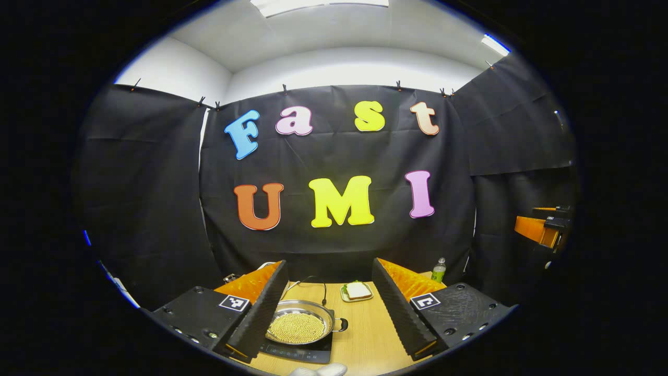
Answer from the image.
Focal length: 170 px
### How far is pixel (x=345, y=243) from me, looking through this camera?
The depth is 853 millimeters.

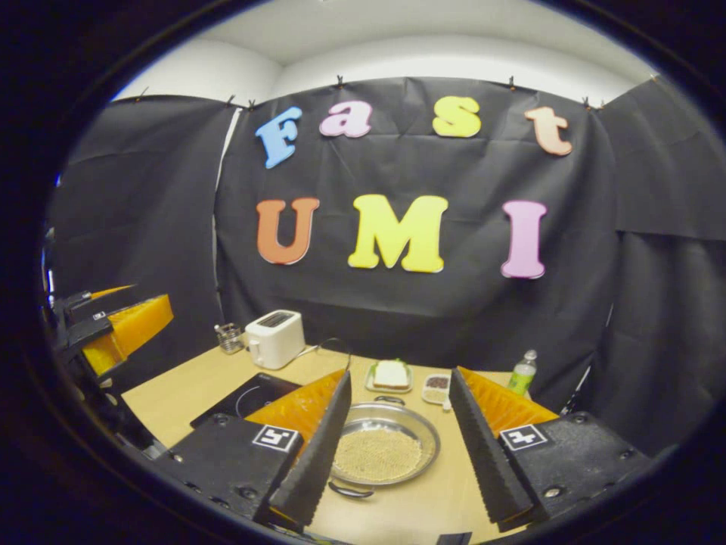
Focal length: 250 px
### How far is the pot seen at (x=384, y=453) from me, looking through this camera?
The depth is 400 millimeters.

